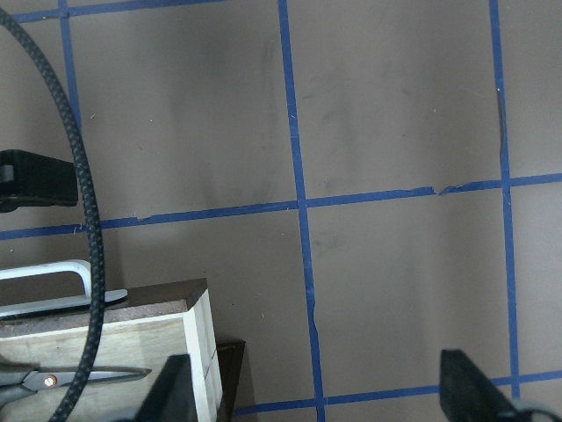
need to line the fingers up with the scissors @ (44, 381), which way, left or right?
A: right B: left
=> B
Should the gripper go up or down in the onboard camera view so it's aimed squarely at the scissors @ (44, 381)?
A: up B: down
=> B
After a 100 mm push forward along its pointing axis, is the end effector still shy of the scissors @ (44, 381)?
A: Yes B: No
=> A
